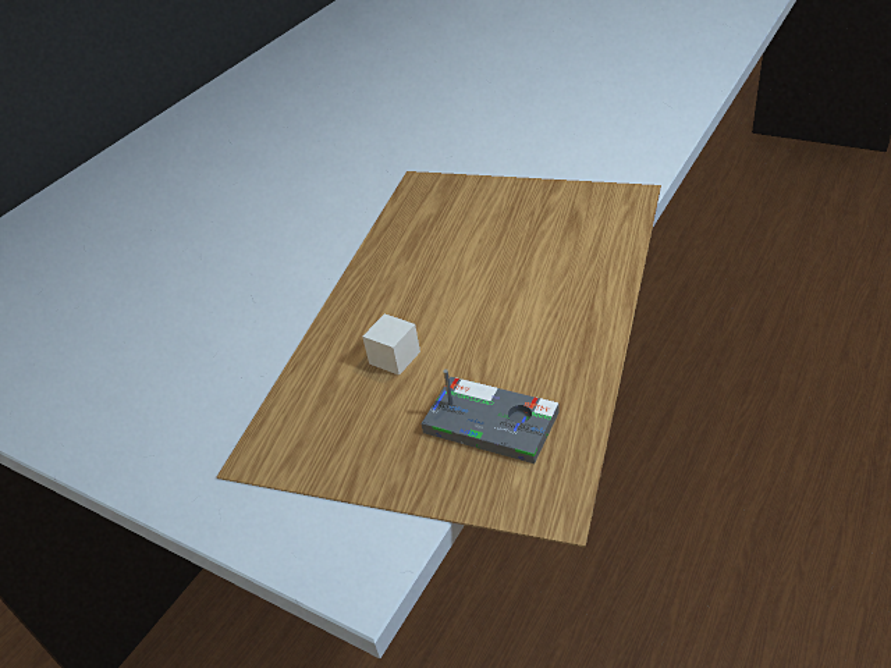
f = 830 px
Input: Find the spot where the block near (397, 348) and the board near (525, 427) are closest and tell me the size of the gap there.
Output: 5.6 centimeters.
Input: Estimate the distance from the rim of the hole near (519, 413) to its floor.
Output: 0.8 centimeters.
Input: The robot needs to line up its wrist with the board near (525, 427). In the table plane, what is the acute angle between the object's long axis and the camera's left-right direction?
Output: 25 degrees.
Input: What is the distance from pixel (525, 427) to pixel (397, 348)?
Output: 15.5 centimeters.
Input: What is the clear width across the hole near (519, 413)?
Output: 2.2 centimeters.
